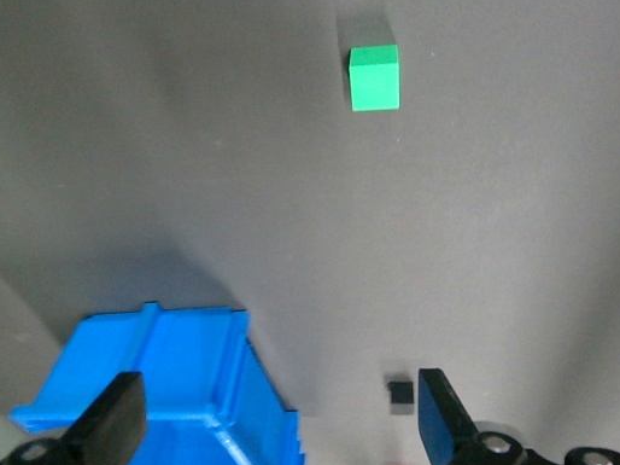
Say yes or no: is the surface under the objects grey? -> Yes, the surface is grey.
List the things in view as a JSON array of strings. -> ["green block", "small black block", "blue plastic container", "gripper fingers", "grey surface"]
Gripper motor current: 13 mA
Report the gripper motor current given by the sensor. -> The gripper motor current is 13 mA.
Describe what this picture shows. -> A robot gripper's dark fingers reach in from the bottom edge over a grey surface with a bright green block, a small black block and a blue plastic container on it.
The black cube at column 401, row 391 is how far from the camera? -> 67.6 cm.
